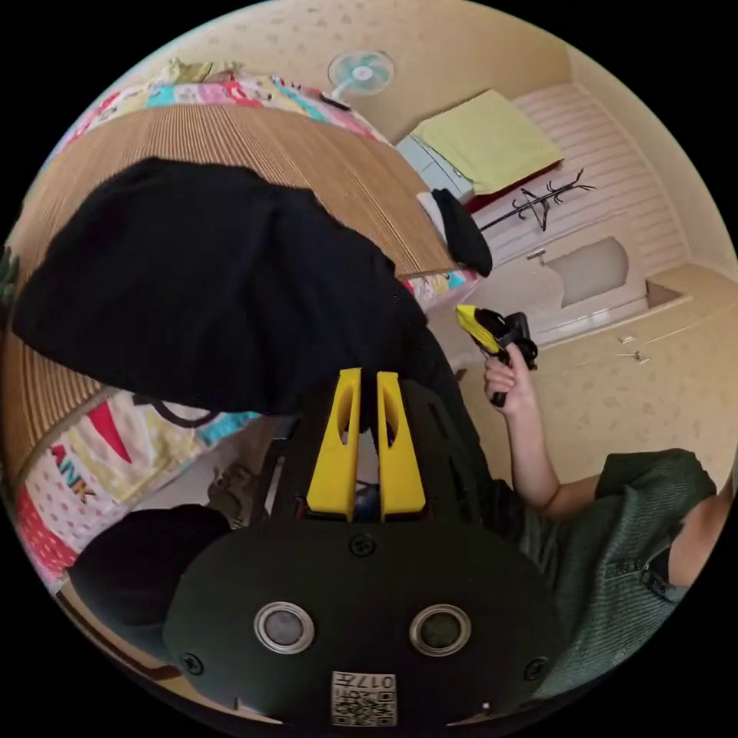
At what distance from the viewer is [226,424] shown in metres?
0.271

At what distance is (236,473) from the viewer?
81.6 centimetres

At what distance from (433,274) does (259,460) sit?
1.161m

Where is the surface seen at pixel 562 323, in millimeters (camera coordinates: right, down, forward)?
(2454, -693, 2116)

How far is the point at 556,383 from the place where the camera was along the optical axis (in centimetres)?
126.3

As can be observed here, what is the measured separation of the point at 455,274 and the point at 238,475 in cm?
135.9

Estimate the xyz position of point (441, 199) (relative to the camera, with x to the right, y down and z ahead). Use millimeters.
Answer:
(375, -960, 909)

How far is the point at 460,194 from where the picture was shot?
1.851m

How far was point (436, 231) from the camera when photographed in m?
0.916

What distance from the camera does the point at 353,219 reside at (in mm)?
530

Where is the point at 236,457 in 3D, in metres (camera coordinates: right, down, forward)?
(-0.664, 0.390, 0.898)

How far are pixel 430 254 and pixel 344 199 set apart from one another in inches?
16.30

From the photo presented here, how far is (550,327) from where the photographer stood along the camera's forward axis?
2.258 metres

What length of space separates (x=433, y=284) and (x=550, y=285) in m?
2.530

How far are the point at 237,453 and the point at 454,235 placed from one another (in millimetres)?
1513

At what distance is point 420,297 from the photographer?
636 millimetres

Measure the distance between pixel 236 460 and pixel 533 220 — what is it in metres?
3.649

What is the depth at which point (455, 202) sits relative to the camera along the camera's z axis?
36.02 inches
